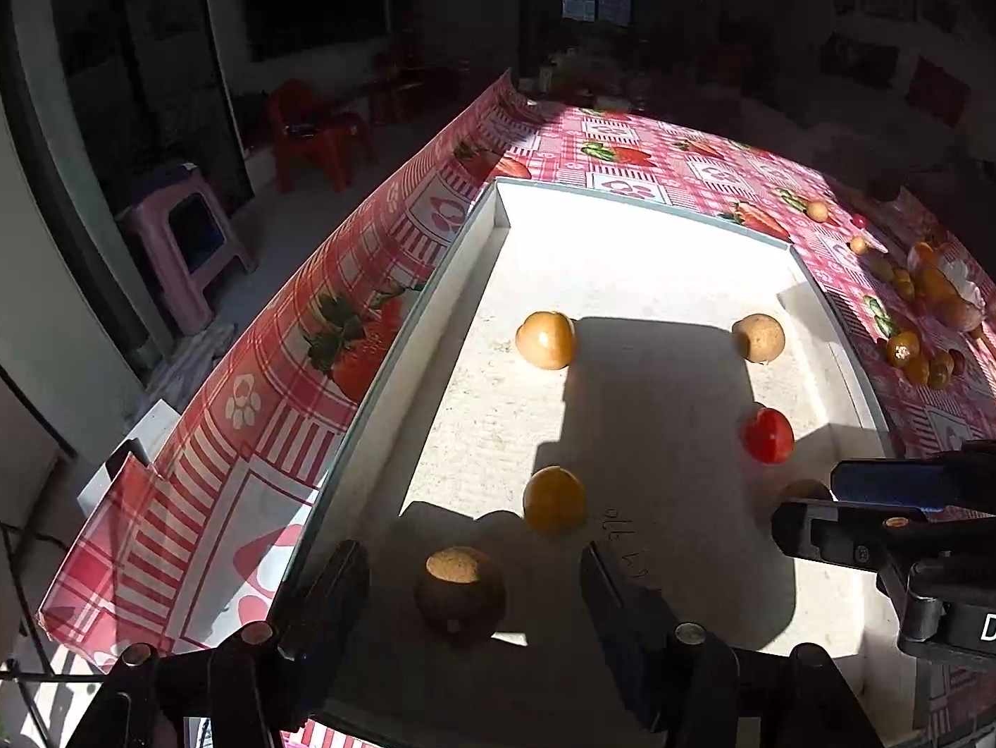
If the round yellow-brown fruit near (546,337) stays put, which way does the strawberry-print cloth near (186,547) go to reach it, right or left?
right
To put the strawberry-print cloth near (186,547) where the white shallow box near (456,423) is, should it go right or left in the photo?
right
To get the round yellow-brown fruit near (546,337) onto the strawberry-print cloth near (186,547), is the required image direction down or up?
down
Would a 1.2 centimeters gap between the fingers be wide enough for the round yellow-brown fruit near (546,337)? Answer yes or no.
no
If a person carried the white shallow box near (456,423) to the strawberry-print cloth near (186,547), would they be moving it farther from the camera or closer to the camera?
closer
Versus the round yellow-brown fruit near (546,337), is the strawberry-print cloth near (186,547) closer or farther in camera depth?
closer
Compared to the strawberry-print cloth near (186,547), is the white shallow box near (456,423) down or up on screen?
up
